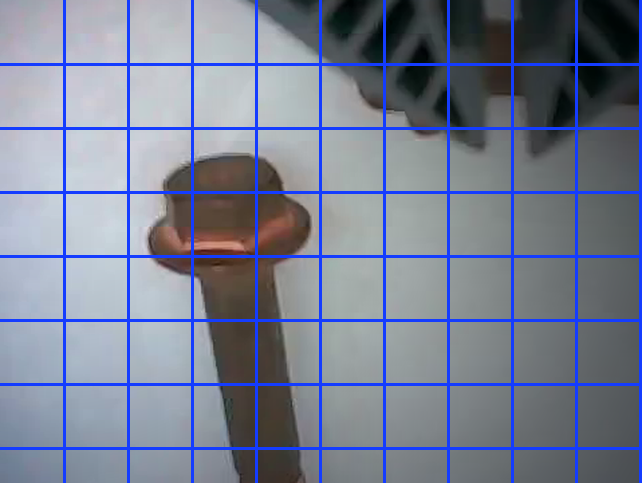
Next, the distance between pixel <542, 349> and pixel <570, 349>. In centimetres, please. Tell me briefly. approx 0.7cm
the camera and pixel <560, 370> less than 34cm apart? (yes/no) Yes.
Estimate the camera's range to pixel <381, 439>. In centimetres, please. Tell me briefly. 16.1cm or so.
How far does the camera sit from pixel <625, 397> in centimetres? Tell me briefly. That's 15.0cm.
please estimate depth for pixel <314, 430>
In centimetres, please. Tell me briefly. The depth is 16.4cm.
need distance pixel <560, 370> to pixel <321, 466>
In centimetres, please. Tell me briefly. Estimated: 6.8cm.
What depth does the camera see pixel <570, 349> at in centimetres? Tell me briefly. Looks like 15.5cm.
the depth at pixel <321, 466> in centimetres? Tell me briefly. Somewhere near 16.1cm.
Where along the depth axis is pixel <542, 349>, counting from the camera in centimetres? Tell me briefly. The camera is 15.7cm from pixel <542, 349>.
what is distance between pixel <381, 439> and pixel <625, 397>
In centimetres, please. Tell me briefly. Estimated: 6.2cm.
